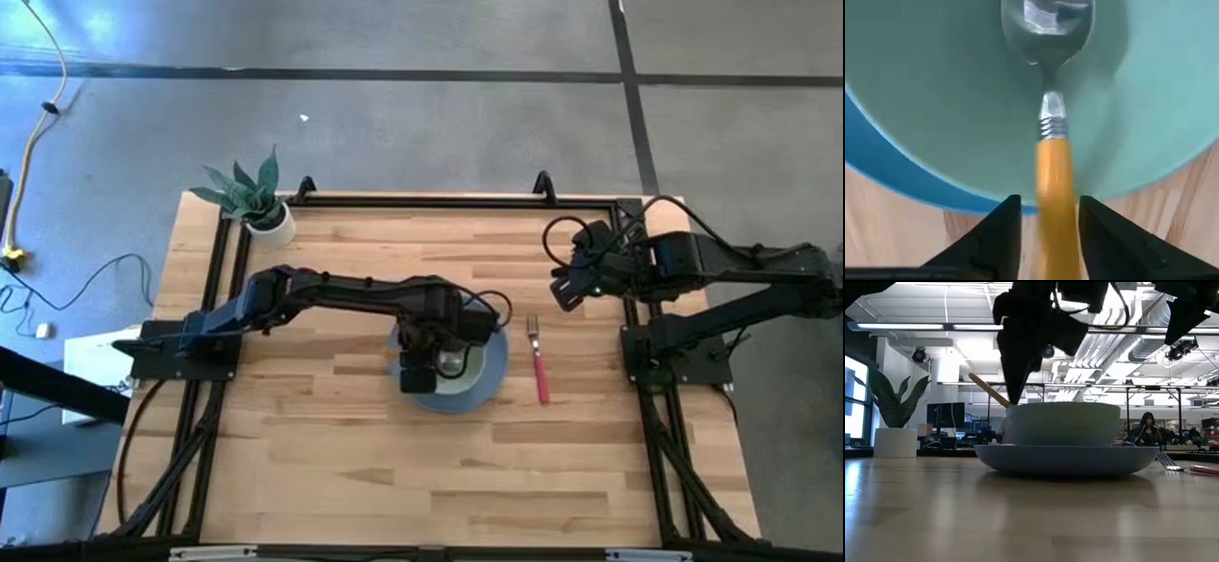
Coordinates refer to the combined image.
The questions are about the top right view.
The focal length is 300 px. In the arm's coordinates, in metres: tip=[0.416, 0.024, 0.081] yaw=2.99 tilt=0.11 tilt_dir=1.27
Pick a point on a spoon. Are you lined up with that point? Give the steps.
Spoon: at (1048, 129)
Going straight down, the gripper lands at: (1055, 210)
Gap right in the image ≈ -0.003 m
Gap up in the image ≈ 0.024 m
Image right, in the arm's axes = (cos(yaw), sin(yaw)) = (cos(2.99), sin(2.99)) = (-0.989, 0.151)
Image up, in the arm's axes = (-sin(yaw), cos(yaw)) = (-0.151, -0.989)
Move = gap right × image right + gap up × image up = -0.003 × (-0.989, 0.151) + 0.024 × (-0.151, -0.989) = (-0.001, -0.024) m
Target = tip + move = (0.416, 0.024) + (-0.001, -0.024) = (0.415, 0.000) m
Distance to move = √((-0.001)² + (-0.024)²) = 0.024 m
Lined up (within 0.02 m)? 0.024 ≥ 0.02, so no
